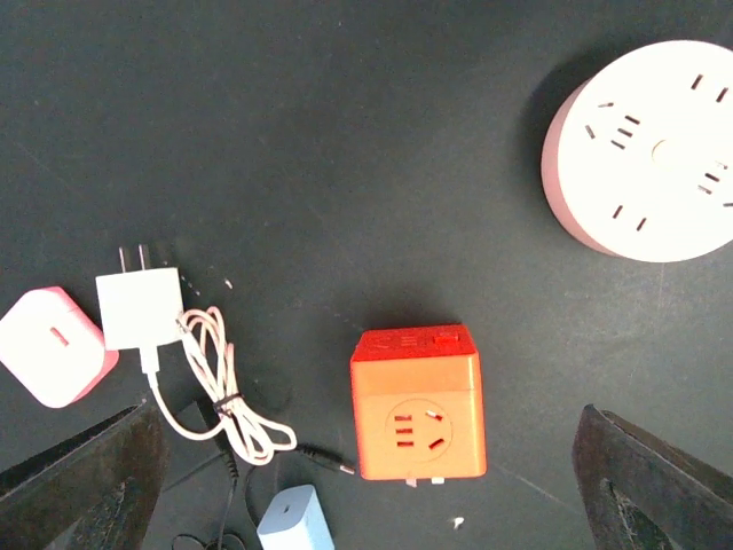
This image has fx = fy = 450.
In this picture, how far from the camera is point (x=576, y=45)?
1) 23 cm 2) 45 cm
1
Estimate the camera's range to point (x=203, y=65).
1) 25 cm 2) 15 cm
1
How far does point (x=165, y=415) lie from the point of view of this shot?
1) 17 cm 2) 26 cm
2
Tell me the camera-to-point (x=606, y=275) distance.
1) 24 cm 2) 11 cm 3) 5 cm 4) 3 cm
1
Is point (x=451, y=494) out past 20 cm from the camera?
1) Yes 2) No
1
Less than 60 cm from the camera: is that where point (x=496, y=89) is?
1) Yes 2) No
1
